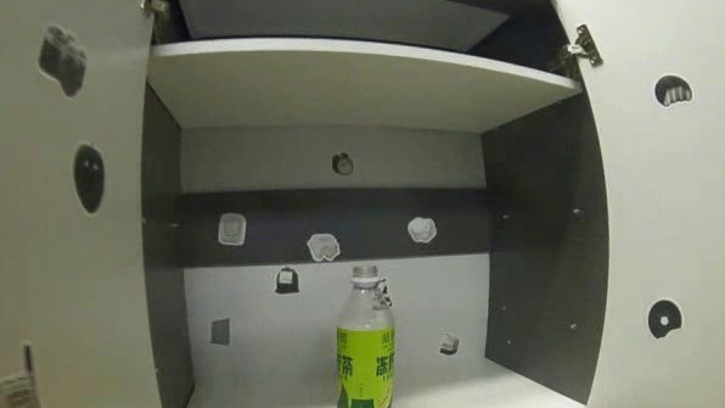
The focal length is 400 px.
Give me the depth of the bottle at pixel <365, 368>. Use a full sentence.
=> In camera coordinates, the bottle at pixel <365, 368> has a depth of 348 millimeters.
Would the surface at <21, 34> be farther from the viewpoint than the surface at <112, 196>? Answer yes or no.
=> no
Check whether the distance from the camera to the surface at <124, 218> is below 100 millimeters. Answer yes or no.
=> no
The surface at <35, 381> is it farther from camera than the surface at <479, 90>? Answer yes or no.
=> no
What's the range from the camera to the surface at <533, 286>? Use a full sentence.
=> The surface at <533, 286> sits 504 millimeters from the camera.
I want to know how far the surface at <479, 90> is from the bottle at pixel <365, 368>. Use a full sentence.
=> The distance of the surface at <479, 90> from the bottle at pixel <365, 368> is about 375 millimeters.
Could you estimate how far the surface at <122, 207> is from the camera? Use a full sentence.
=> The range from the camera to the surface at <122, 207> is 212 millimeters.
